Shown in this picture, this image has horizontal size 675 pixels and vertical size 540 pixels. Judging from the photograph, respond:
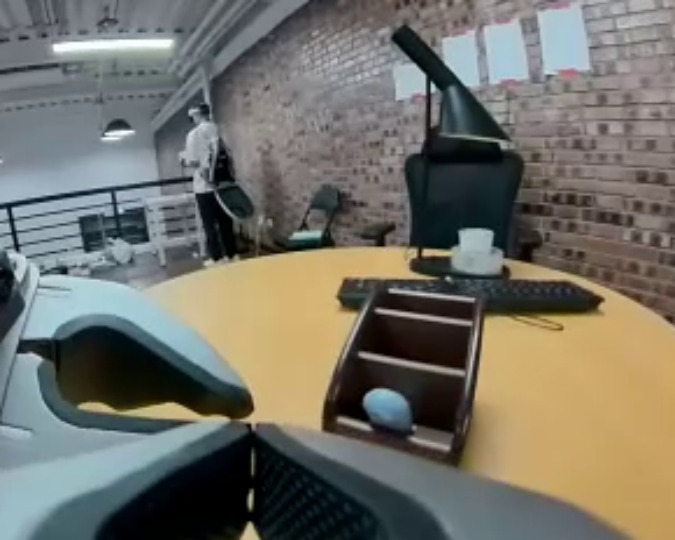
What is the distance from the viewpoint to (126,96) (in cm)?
396.9

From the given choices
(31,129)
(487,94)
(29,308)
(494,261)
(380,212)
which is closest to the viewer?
(29,308)

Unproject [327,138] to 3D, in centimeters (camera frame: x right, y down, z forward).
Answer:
(-6.1, -106.0, 273.8)

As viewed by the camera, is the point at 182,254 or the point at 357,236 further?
the point at 182,254

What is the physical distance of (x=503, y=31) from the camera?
1473 mm

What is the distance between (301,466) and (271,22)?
3.755 metres

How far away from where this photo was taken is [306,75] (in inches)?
108.10

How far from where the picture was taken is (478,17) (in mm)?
1542

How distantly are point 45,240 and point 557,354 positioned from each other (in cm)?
490.4

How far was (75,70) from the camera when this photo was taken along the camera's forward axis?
3201mm

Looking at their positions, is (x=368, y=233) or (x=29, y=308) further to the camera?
(x=368, y=233)

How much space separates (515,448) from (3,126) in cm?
587.7

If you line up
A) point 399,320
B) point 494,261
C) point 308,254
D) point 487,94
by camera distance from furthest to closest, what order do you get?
point 487,94 > point 308,254 > point 494,261 > point 399,320

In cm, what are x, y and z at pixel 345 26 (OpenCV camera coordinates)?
(12.8, -174.8, 224.4)

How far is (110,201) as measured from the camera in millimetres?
3858

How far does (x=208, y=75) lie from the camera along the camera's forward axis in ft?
13.736

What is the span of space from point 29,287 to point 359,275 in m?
0.694

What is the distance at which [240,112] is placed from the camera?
386.7cm

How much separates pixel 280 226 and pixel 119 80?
317.8 centimetres

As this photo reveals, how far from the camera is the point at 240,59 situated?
140.94 inches

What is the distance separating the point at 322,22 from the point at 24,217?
4083mm

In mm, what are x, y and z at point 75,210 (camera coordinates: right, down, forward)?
(-3231, -729, 3539)

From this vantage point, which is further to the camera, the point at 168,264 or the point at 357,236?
the point at 168,264
